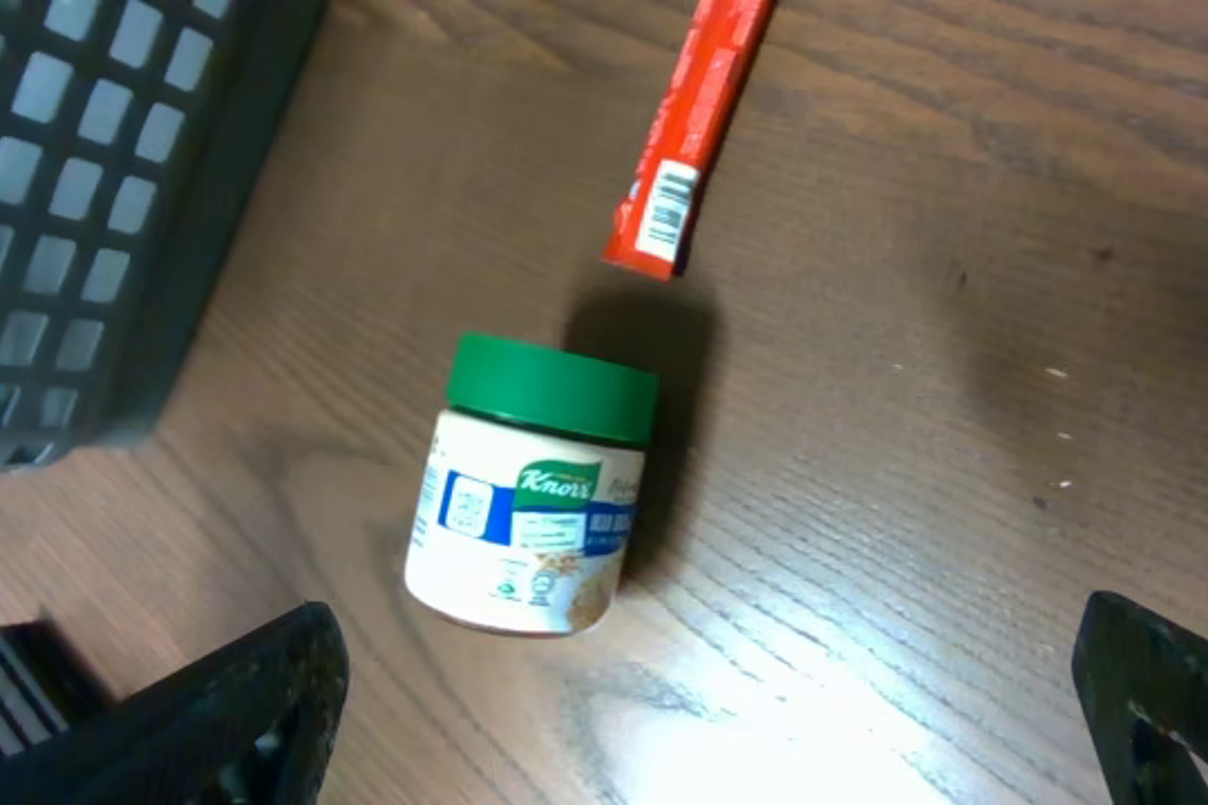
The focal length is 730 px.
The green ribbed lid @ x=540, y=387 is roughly 0.02 meters across.
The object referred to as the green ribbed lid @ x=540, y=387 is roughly 0.06 meters long.
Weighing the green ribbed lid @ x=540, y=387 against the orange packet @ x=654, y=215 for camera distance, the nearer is the green ribbed lid.
